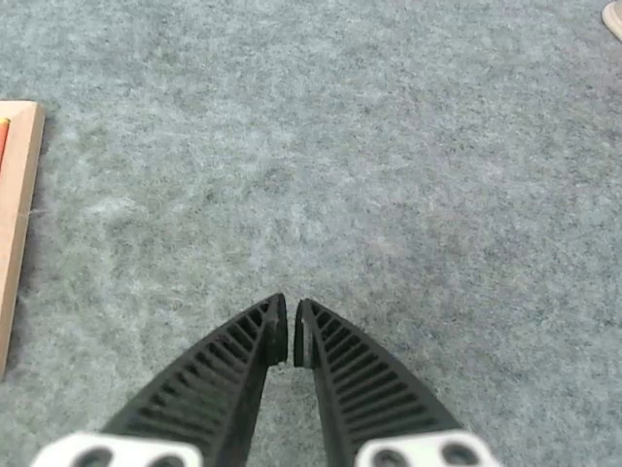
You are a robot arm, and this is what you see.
[request] Does the point at (131, 423) lie beyond 55mm of the camera?
[reply] Yes
[request] Which is at a greater distance from the camera, the point at (196, 398) or the point at (432, 154)?
[reply] The point at (432, 154)
[request] The point at (541, 341) is how far from the camera?
[reply] Approx. 183mm
[request] I want to know how far the point at (165, 105) is from the camera.
[reply] Approx. 209mm
[request] From this vantage point, how far off is the point at (528, 103)?
[reply] Approx. 238mm
[request] Please report the distance between the lens and the point at (596, 134).
[reply] Approx. 234mm
[request] Measure how far the point at (432, 154) and the point at (528, 103) are from each other.
[reply] Approx. 68mm
